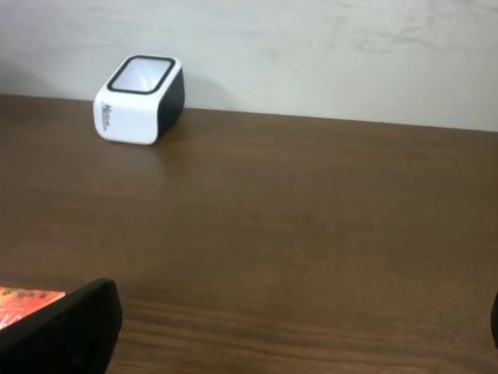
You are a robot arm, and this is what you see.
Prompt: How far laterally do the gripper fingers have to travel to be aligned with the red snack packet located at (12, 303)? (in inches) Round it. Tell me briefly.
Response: 8 in to the left or so.

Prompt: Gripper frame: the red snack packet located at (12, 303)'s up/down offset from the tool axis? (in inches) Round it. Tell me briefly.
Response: 5 in down.

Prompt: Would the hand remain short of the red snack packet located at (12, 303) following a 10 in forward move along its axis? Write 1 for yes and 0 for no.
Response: 0

